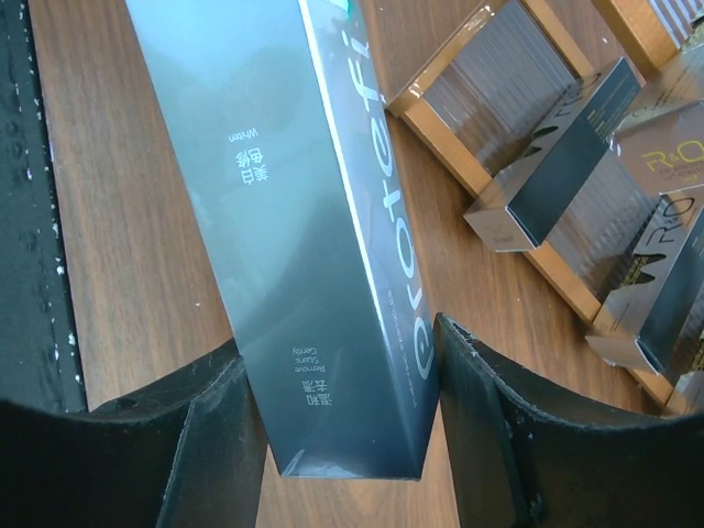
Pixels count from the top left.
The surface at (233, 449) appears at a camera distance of 9.2 cm.
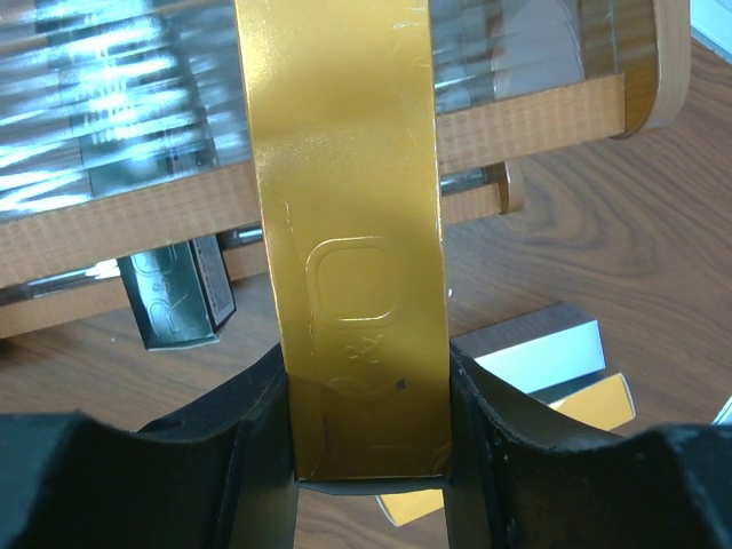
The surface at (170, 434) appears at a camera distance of 6.4 cm.
